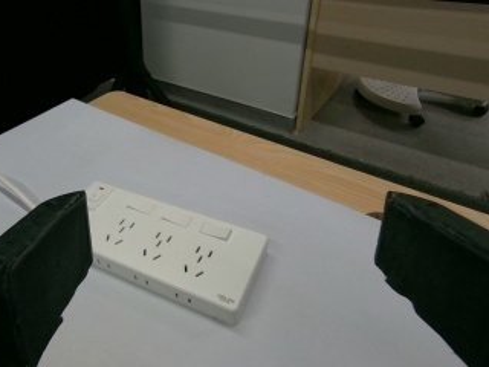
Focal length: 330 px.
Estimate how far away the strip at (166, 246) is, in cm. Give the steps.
True size ≈ 8.8 cm
Edge pixels: (152, 291), (179, 208)
Size in the image = √((179 - 152)² + (291 - 208)²) = 87 px
Depth = focal length · true size / size in the image = 330 · 8.8 / 87 = 33.4 cm
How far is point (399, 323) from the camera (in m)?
0.273
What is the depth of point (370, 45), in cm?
123.6
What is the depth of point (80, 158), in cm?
47.8
